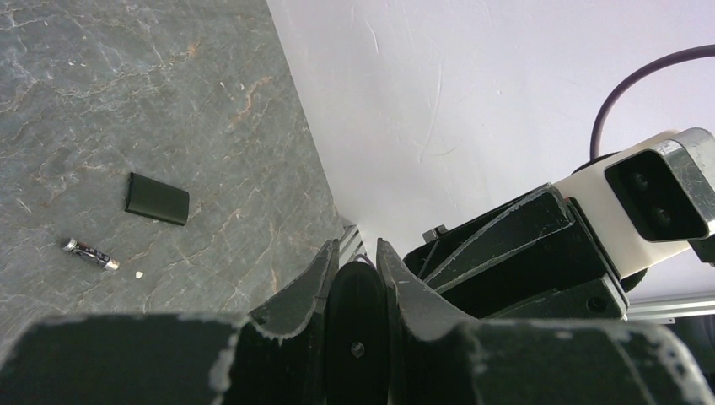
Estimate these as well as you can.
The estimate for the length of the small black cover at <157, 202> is sixty-four millimetres.
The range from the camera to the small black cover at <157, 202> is three hundred sixty millimetres.
